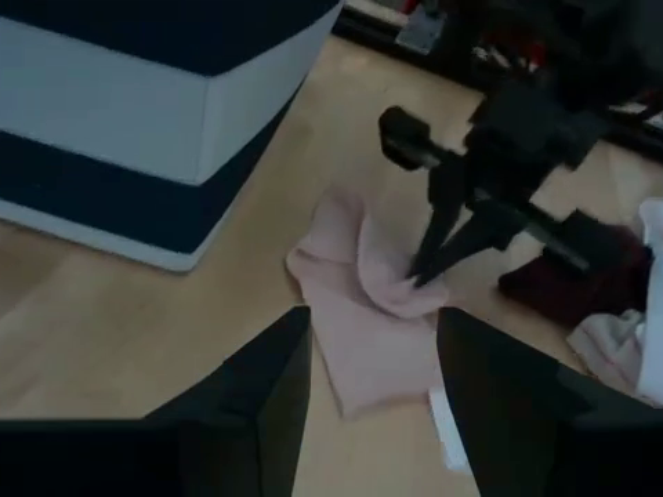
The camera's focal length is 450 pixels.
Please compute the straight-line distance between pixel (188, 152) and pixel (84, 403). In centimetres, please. In the real scene, pixel (188, 152) and pixel (84, 403) are separated by 14 centimeters, point to point.
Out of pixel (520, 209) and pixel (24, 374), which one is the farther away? Seen from the camera, of pixel (520, 209) and pixel (24, 374) the further one is pixel (520, 209).
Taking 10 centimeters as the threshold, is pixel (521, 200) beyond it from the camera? yes
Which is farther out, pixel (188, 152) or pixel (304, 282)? When pixel (188, 152) and pixel (304, 282) are compared by camera distance, the farther is pixel (304, 282).
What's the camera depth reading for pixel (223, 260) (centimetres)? The estimated depth of pixel (223, 260) from the camera is 32 centimeters.
